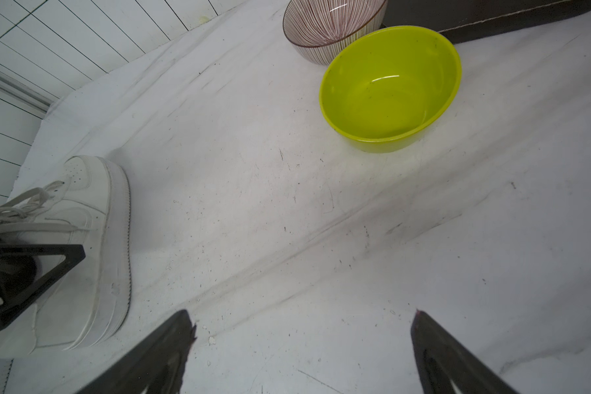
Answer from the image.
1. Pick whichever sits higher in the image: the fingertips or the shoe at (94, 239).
the shoe at (94, 239)
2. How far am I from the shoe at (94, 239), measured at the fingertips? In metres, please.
0.329
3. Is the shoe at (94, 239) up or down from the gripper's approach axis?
down
